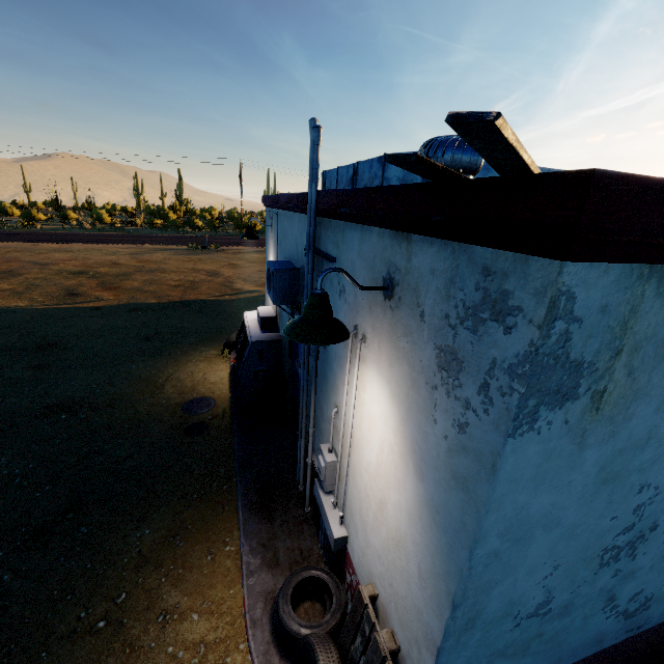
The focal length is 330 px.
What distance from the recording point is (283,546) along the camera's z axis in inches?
168

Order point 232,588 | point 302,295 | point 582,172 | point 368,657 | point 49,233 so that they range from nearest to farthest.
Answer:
point 582,172 → point 368,657 → point 232,588 → point 302,295 → point 49,233

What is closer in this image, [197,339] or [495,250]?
[495,250]

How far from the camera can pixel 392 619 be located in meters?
2.48

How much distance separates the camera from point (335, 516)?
11.7 ft

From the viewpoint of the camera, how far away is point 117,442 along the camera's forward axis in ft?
20.0

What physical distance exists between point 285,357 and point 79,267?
1996 cm

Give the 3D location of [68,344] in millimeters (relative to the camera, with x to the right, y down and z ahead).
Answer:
(-8009, 395, 10109)

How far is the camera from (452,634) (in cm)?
186

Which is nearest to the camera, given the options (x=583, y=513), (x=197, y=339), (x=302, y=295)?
(x=583, y=513)

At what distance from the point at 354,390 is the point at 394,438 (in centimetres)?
67

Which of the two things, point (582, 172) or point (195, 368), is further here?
point (195, 368)

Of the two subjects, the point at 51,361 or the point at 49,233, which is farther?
the point at 49,233

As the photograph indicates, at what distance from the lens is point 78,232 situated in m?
33.5

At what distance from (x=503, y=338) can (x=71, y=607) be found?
5174mm

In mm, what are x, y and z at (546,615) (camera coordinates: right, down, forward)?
(1391, 1843, 2156)

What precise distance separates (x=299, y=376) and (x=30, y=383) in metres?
7.16

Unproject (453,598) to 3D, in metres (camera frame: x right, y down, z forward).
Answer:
(0.65, 1.41, 1.76)

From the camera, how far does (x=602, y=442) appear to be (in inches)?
63.2

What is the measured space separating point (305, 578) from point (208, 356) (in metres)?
7.03

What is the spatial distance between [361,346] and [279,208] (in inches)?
171

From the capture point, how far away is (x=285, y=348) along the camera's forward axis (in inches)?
258

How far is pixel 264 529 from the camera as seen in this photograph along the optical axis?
446 cm
